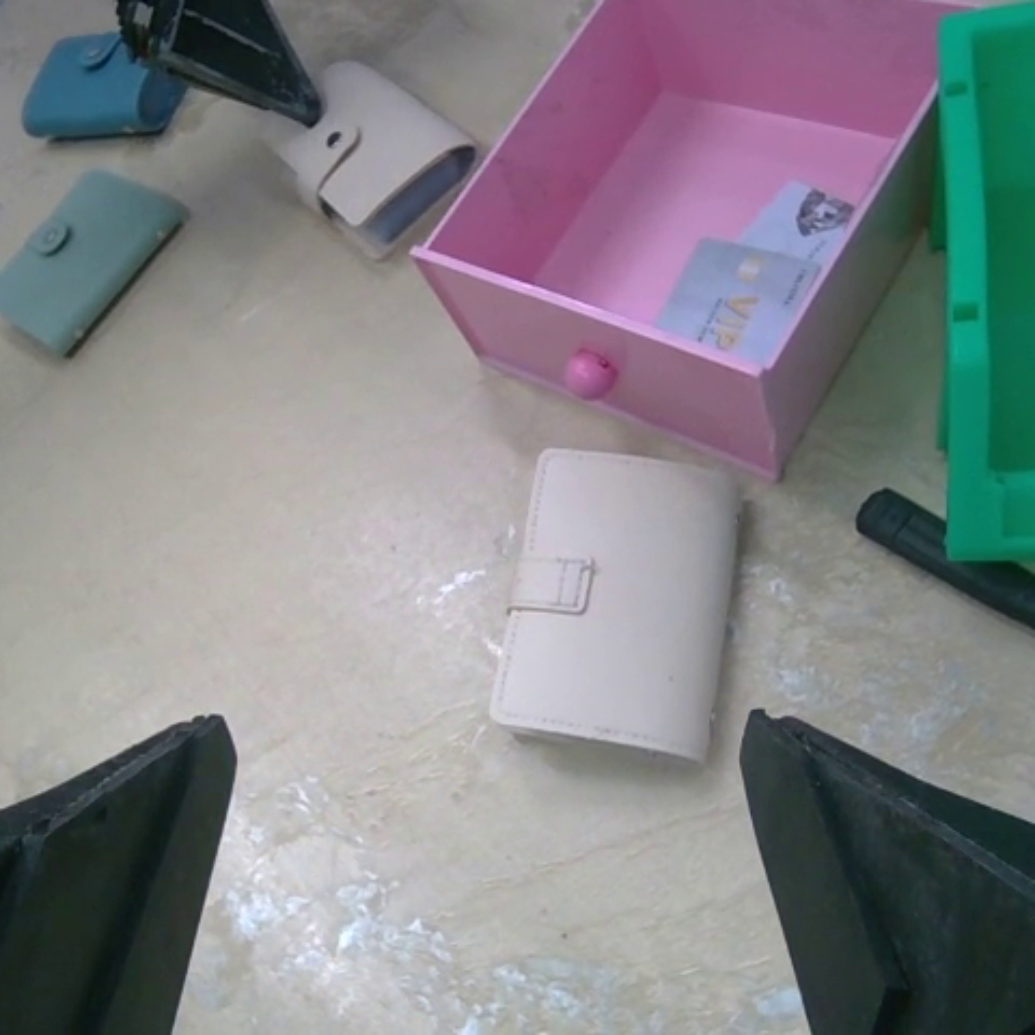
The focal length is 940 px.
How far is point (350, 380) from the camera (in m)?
0.449
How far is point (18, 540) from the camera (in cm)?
48.1
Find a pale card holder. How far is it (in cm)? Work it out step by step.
Position in the image: (619, 598)
Endpoints: (598, 740), (641, 461)
Apparent span = √((641 - 598)² + (740 - 461)²) = 282 px
Physical span ≈ 10.2 cm
Depth = focal length × physical span / apparent span = 940 × 10.2 / 282 = 34.0 cm
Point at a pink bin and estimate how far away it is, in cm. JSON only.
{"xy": [708, 98], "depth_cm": 44.0}
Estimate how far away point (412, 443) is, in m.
0.422
